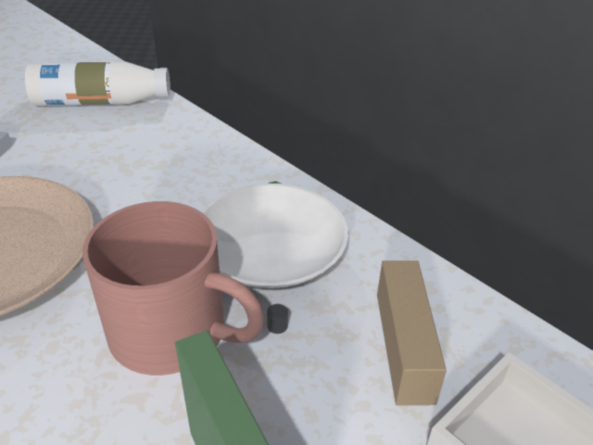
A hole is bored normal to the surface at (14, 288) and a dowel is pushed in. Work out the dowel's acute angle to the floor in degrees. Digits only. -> 90
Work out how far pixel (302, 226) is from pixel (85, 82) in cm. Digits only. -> 29.9
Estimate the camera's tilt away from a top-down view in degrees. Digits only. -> 50
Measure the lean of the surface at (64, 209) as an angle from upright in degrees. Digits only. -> 62
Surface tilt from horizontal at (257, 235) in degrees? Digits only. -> 0
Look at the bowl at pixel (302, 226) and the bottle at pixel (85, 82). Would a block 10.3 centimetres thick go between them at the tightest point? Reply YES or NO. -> YES
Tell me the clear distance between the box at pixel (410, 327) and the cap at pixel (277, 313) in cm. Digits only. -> 6.7
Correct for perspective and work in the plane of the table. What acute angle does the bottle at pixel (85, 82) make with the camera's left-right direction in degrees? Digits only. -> 4
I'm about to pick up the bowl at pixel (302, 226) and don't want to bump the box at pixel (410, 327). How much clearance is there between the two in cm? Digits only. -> 3.3
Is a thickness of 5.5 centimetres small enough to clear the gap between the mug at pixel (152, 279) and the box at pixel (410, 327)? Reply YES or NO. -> YES
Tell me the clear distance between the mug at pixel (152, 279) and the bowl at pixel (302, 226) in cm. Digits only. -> 0.5
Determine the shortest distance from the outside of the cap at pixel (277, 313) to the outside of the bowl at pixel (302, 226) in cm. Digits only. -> 1.2
